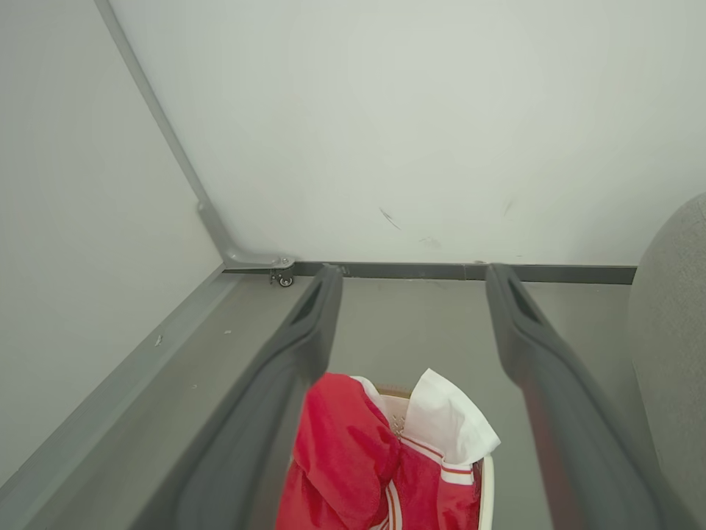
Note to self: check how much farther point (202, 299) is from the camera than point (516, 107). Answer: 16.0 inches.
Is point (507, 337) or point (82, 85) the nearer one? Answer: Point (507, 337).
Does the gap between the lens and point (341, 74) exceed 10 inches? Answer: Yes.
Please determine how far apart point (516, 107) and point (65, 349) are. Answer: 36.1 inches.
Need depth of point (277, 438) from the camera. Answer: 2.8 inches.
Work out how far point (65, 349) is from the camera's viewpoint. Answer: 27.9 inches.
If I drew a straight line from point (507, 337) to point (277, 438), how long would it be? Answer: 2.2 inches.
